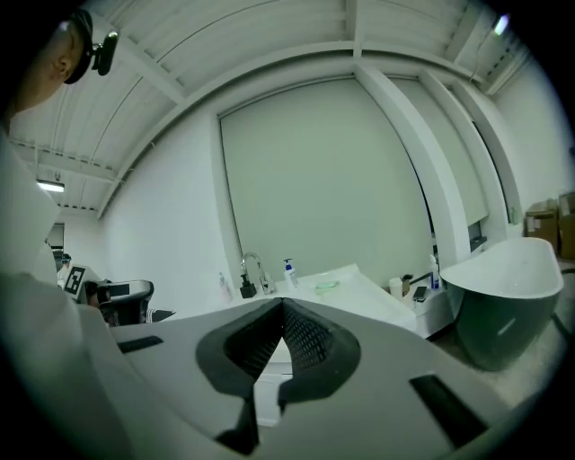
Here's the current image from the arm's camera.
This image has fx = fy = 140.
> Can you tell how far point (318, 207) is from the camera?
That's 0.948 meters.
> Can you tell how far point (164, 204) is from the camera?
That's 1.033 meters.
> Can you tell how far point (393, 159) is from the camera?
That's 0.846 meters.
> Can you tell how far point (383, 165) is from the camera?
That's 0.863 meters.
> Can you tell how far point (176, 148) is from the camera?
That's 1.068 meters.
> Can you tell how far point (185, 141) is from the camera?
That's 1.044 meters.
